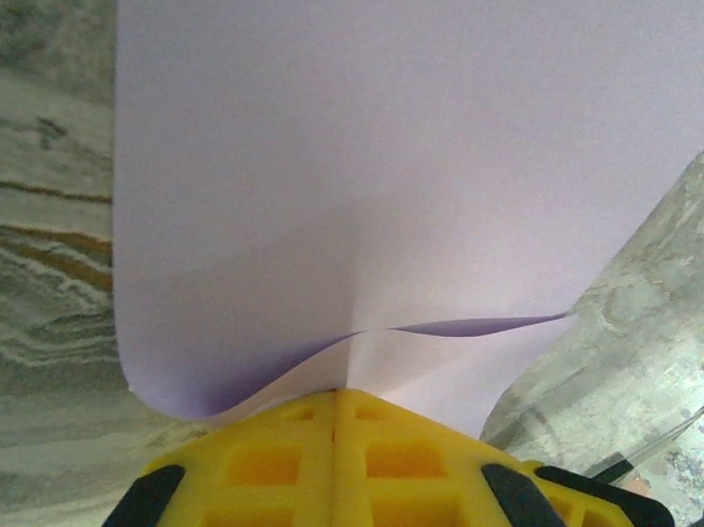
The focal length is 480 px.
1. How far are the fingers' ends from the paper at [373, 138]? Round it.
6cm
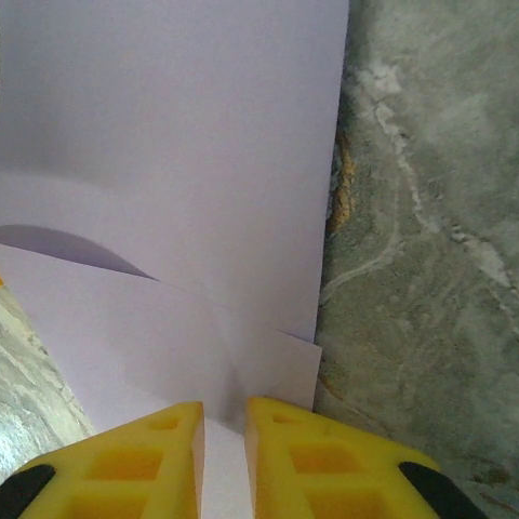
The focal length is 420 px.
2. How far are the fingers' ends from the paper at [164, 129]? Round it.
7cm
